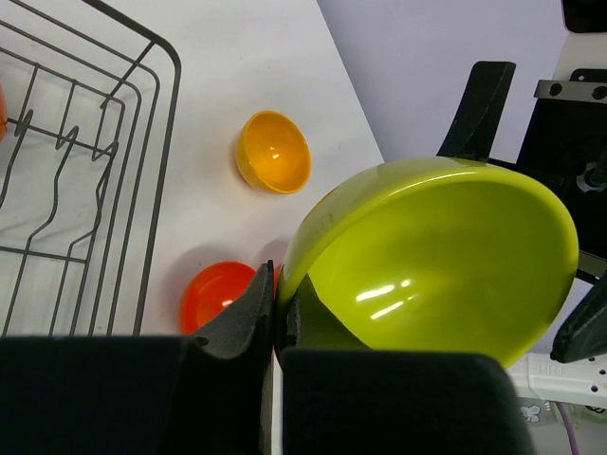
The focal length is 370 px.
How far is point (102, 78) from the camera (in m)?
0.392
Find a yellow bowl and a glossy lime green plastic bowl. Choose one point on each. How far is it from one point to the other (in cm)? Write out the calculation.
Yellow bowl: pixel (272, 154), depth ≈ 52.2 cm
Glossy lime green plastic bowl: pixel (431, 253), depth ≈ 17.7 cm
Gap across the image ≈ 15.6 cm
Depth gap = 52.2 - 17.7 = 34.5 cm
Distance = √(gap across the image² + depth gap²) = √(15.6² + 34.5²) = 37.9 cm
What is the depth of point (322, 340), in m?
0.077
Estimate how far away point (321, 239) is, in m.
0.111
